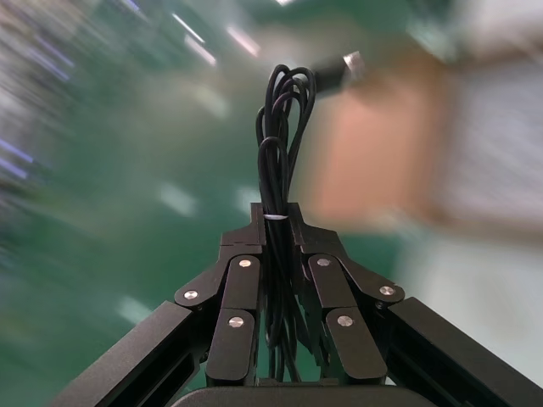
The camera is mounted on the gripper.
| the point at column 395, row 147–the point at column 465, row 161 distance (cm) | 8.8 |
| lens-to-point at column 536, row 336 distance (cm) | 39.2 |
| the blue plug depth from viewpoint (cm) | Blue plug not found. |
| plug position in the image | column 349, row 67 |
